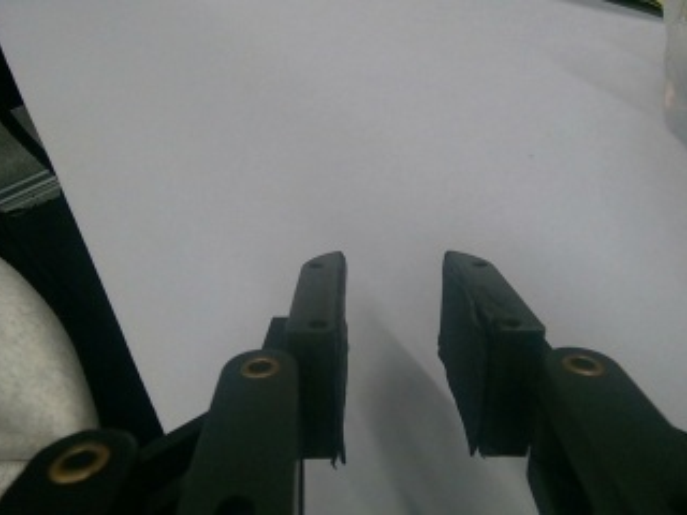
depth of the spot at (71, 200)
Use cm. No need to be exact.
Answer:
The camera is 17 centimetres from the spot at (71, 200).
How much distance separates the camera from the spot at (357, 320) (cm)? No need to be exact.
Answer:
Looks like 13 centimetres.
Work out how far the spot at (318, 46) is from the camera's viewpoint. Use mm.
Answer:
I'd say 214 millimetres.
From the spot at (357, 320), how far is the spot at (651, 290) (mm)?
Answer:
Around 82 millimetres, point to point.
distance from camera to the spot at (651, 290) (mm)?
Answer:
Maybe 126 millimetres.
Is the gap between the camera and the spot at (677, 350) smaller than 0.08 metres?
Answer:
no
